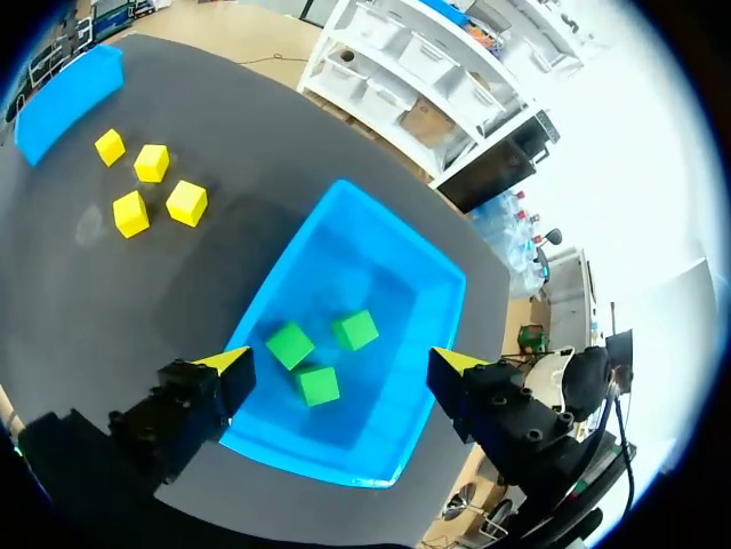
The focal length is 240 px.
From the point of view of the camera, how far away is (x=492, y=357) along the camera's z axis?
33.6 centimetres

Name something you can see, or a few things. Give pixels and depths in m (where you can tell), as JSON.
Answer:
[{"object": "yellow cubes", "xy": [151, 161]}, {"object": "bin", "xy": [377, 257], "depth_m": 0.265}, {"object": "green cubes", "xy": [316, 384], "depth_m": 0.176}]

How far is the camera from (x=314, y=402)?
0.171m

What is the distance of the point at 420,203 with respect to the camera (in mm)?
351

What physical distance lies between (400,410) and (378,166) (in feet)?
1.031

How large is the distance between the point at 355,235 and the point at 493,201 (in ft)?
5.079

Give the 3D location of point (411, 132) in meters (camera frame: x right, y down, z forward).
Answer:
(0.389, -0.868, 1.345)

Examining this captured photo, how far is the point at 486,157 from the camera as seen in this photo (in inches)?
45.69

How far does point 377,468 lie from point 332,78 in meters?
1.617

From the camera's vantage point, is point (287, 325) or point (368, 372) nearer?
point (287, 325)

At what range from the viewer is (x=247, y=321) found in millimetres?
137

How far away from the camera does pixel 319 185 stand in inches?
10.95

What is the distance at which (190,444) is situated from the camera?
0.042 m

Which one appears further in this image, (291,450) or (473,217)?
(473,217)

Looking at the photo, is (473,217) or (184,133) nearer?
(184,133)

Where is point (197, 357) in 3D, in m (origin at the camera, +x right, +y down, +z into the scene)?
(-0.136, 0.080, 0.172)

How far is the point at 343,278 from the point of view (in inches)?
9.91

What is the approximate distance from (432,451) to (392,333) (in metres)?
0.186
